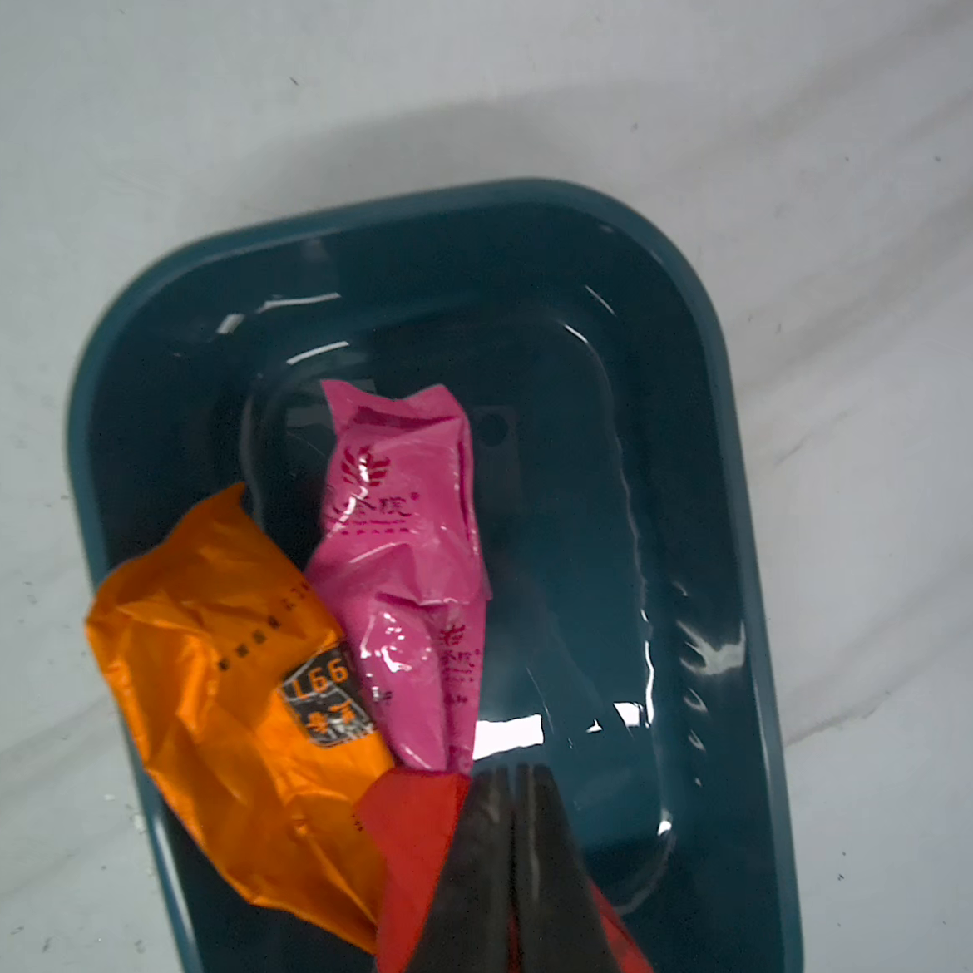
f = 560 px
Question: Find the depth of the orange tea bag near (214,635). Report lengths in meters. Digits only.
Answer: 0.128

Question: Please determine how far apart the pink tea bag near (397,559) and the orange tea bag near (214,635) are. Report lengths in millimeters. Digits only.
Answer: 44

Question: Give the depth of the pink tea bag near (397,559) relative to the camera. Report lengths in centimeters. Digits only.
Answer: 14.2

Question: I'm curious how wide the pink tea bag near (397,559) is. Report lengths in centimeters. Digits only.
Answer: 4.7

